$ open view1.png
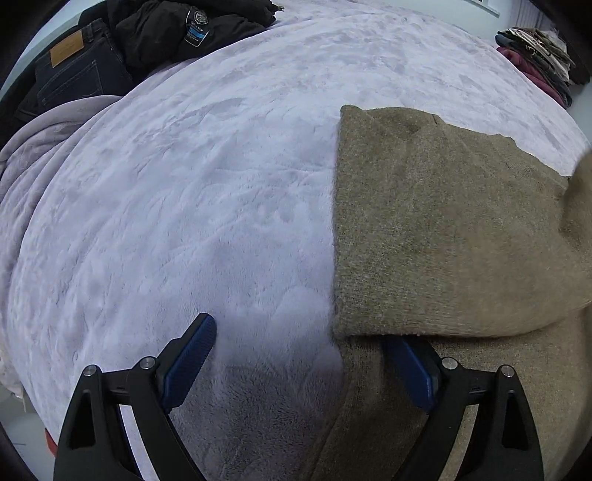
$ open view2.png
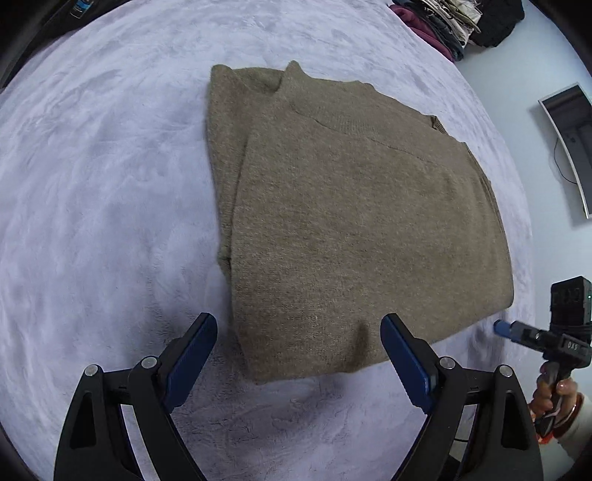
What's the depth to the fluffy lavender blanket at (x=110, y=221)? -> 11.3 centimetres
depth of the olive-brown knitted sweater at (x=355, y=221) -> 16.7 centimetres
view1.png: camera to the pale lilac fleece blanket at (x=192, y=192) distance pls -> 14.6 centimetres
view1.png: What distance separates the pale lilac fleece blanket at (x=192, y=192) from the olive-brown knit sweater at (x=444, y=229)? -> 16.2 centimetres
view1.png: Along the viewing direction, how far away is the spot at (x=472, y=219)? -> 10.7 centimetres
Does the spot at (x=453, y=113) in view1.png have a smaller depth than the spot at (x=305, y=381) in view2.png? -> No
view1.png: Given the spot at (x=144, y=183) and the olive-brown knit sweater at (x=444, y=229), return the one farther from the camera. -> The spot at (x=144, y=183)
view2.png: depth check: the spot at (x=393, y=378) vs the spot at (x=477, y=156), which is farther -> The spot at (x=477, y=156)
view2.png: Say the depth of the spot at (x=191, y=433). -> 10.6 centimetres
